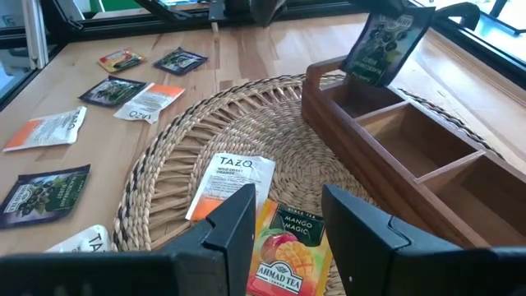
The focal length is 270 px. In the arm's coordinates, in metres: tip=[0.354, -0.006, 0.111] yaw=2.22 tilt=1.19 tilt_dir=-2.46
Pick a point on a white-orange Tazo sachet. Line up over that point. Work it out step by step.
White-orange Tazo sachet: at (230, 174)
Where the gripper would land: below the picture
Error right in the picture ≈ -0.056 m
Error up in the picture ≈ 0.107 m
Picture right, in the arm's axes = (cos(yaw), sin(yaw)) = (cos(2.22), sin(2.22)) = (-0.605, 0.797)
Picture up, in the arm's axes = (-sin(yaw), cos(yaw)) = (-0.797, -0.605)
Move = error right × picture right + error up × picture up = -0.056 × (-0.605, 0.797) + 0.107 × (-0.797, -0.605) = (-0.051, -0.109) m
Target = tip + move = (0.354, -0.006) + (-0.051, -0.109) = (0.303, -0.115) m
Distance to move = √((-0.051)² + (-0.109)²) = 0.120 m
Lined up before the move (within 0.02 m)? 0.120 ≥ 0.02, so no
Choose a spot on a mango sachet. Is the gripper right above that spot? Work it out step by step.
Mango sachet: at (283, 246)
Where the gripper would land: below the picture
Error right in the picture ≈ -0.008 m
Error up in the picture ≈ 0.034 m
Picture right, in the arm's axes = (cos(yaw), sin(yaw)) = (cos(2.22), sin(2.22)) = (-0.605, 0.797)
Picture up, in the arm's axes = (-sin(yaw), cos(yaw)) = (-0.797, -0.605)
Move = error right × picture right + error up × picture up = -0.008 × (-0.605, 0.797) + 0.034 × (-0.797, -0.605) = (-0.022, -0.027) m
Target = tip + move = (0.354, -0.006) + (-0.022, -0.027) = (0.332, -0.033) m
Distance to move = √((-0.022)² + (-0.027)²) = 0.035 m
Lined up (within 0.02 m)? 0.035 ≥ 0.02, so no
